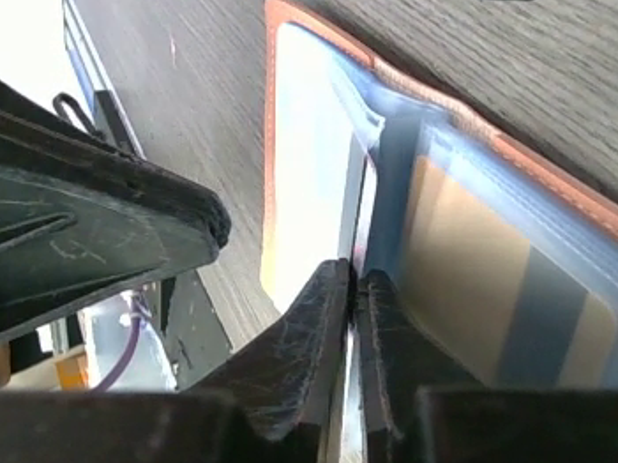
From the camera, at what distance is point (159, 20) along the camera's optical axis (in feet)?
1.157

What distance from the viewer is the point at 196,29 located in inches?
11.68

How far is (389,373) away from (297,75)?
0.108 meters

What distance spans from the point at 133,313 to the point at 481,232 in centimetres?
42.1

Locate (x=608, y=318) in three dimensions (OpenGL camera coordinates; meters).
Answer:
(0.044, -0.013, -0.100)

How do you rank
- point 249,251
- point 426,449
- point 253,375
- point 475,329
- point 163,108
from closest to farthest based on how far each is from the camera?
point 426,449 → point 253,375 → point 475,329 → point 249,251 → point 163,108

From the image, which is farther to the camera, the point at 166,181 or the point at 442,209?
the point at 166,181

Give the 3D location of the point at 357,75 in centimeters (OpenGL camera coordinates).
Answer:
(1.1, 3.5, -15.1)

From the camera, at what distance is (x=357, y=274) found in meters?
0.149

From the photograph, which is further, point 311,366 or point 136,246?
point 136,246

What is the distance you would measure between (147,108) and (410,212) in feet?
0.986

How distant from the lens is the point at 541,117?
0.117 m

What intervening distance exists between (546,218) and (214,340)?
0.257m

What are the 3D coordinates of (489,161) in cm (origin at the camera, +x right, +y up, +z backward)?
(3.2, 1.2, -12.0)

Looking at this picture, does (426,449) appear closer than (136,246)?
Yes

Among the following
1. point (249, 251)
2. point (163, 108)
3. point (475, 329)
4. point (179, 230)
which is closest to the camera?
point (475, 329)

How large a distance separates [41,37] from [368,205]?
65.6 centimetres

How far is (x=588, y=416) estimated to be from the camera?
1.32 inches

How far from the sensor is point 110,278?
186 millimetres

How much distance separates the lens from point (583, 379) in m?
0.106

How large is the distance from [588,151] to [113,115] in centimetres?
43.9

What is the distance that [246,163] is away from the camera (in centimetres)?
26.3

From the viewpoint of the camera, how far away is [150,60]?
0.383 meters
